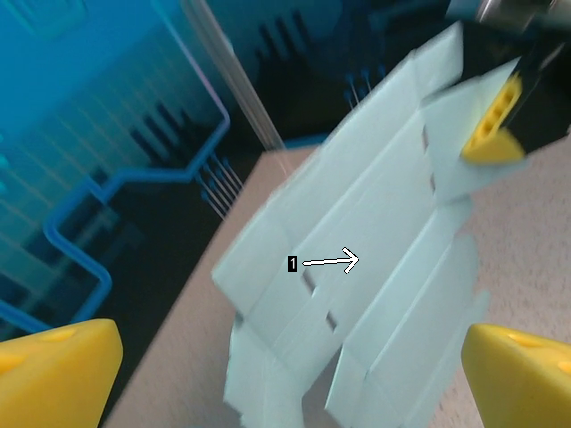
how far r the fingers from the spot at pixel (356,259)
about 5.9 in
